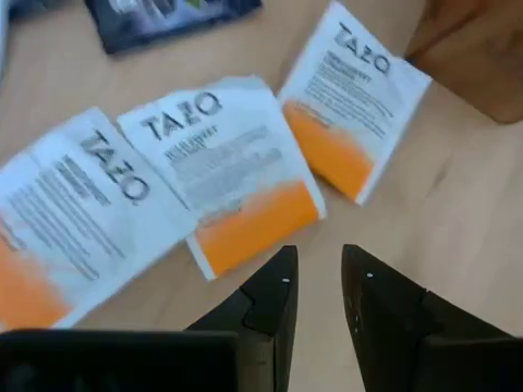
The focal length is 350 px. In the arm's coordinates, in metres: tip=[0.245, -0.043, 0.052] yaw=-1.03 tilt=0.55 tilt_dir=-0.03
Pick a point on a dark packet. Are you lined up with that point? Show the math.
Dark packet: pixel (136, 22)
Where the gripper would land: (259, 254)
Offset right in the picture ~ -0.057 m
Offset up in the picture ~ 0.101 m
Picture right, in the arm's axes = (cos(yaw), sin(yaw)) = (cos(-1.03), sin(-1.03)) = (0.515, -0.857)
Picture up, in the arm's axes = (-sin(yaw), cos(yaw)) = (0.857, 0.515)
Move = offset right * picture right + offset up * picture up = -0.057 * (0.515, -0.857) + 0.101 * (0.857, 0.515) = (0.057, 0.101) m
Goal = tip + move = (0.245, -0.043) + (0.057, 0.101) = (0.302, 0.058) m
Distance to move = sqrt(0.057**2 + 0.101**2) = 0.116 m
Lined up (within 0.02 m)? 0.116 >= 0.02, so no
